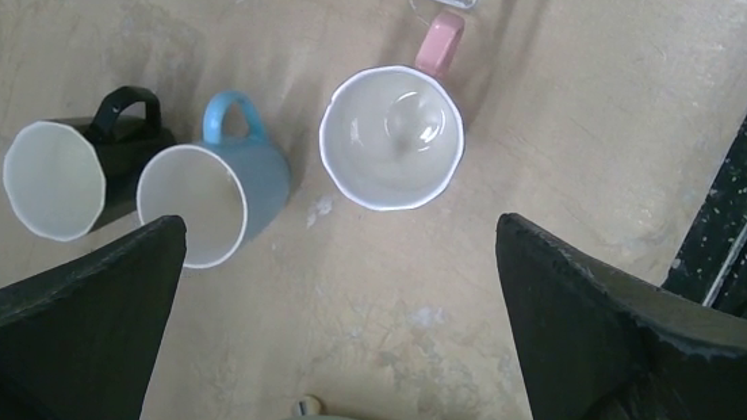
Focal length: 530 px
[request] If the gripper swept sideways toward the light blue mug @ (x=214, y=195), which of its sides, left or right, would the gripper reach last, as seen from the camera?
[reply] Left
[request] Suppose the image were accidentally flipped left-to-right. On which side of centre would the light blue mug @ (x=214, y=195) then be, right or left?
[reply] Right
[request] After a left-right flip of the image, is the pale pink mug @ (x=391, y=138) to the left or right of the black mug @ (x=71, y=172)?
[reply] Left
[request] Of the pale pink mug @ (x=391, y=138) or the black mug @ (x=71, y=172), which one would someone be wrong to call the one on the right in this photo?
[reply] The black mug
